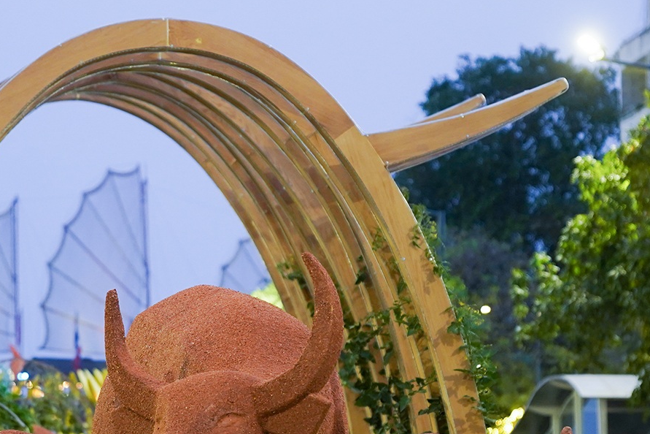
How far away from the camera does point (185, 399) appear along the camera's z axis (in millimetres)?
9336

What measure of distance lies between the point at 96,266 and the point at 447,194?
17.9 metres

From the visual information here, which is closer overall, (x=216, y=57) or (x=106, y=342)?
(x=106, y=342)

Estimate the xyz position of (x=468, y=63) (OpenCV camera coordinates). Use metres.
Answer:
(5.62, -6.02, 61.05)

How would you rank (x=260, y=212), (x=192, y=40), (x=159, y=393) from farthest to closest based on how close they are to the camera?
(x=260, y=212) > (x=192, y=40) > (x=159, y=393)

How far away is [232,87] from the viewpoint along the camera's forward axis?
49.5 ft

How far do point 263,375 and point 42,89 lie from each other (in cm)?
454

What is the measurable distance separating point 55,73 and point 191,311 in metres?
3.44

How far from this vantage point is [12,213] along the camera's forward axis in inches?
2664

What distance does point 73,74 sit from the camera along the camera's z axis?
45.0ft

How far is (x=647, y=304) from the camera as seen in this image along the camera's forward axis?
2370 cm

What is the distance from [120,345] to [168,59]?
514cm

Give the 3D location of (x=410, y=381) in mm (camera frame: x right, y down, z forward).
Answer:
(846, 1636, 15248)

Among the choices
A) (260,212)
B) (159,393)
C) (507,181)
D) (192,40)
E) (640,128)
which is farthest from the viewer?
(507,181)

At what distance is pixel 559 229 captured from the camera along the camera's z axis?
54240 mm

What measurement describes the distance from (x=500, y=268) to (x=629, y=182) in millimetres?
28146

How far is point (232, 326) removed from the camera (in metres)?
10.5

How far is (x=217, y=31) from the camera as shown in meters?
14.2

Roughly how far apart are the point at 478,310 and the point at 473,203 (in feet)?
135

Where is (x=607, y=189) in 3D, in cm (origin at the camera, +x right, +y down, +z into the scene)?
(453, -43, 2505)

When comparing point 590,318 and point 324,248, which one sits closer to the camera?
point 324,248

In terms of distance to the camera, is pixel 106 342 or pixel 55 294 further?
pixel 55 294

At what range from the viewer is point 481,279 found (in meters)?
48.9
